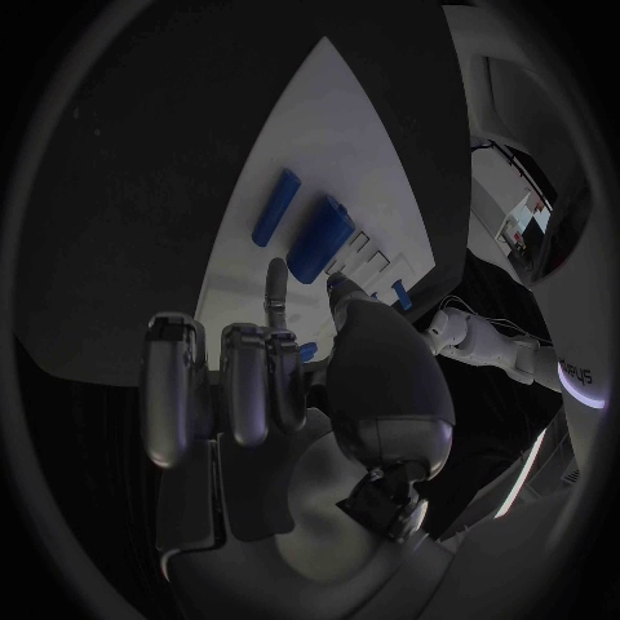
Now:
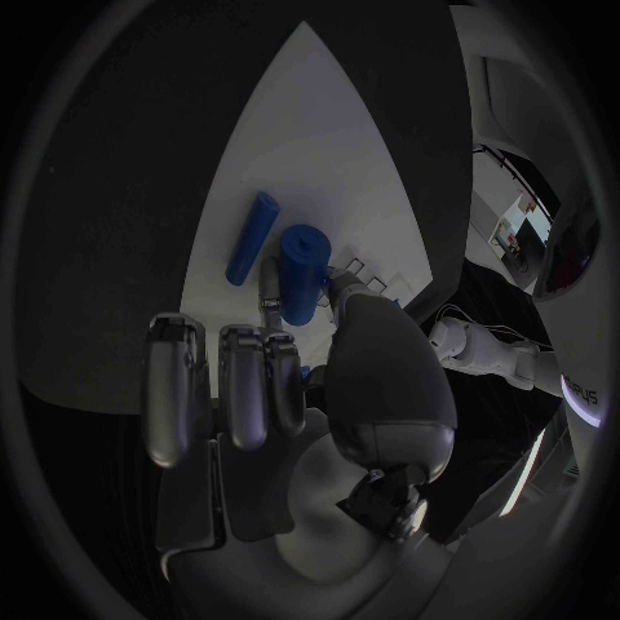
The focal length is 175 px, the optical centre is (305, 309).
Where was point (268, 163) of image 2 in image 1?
[293, 146]
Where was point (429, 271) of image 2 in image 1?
[432, 257]
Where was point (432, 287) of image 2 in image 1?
[434, 273]
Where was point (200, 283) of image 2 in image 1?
[228, 245]
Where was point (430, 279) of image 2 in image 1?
[433, 265]
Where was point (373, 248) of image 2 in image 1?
[378, 227]
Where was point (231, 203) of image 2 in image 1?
[262, 177]
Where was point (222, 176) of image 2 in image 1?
[257, 154]
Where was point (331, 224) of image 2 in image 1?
[342, 201]
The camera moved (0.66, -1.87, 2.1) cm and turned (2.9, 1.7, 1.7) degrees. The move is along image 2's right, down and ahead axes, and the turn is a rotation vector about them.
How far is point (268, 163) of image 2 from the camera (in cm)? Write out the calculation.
In image 1: (293, 146)
Lens distortion: too large to triangulate
Depth by eye ≈ 7.9 cm
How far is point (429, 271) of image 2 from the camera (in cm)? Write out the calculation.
In image 1: (432, 257)
Lens distortion: too large to triangulate
Depth by eye ≈ 27.7 cm
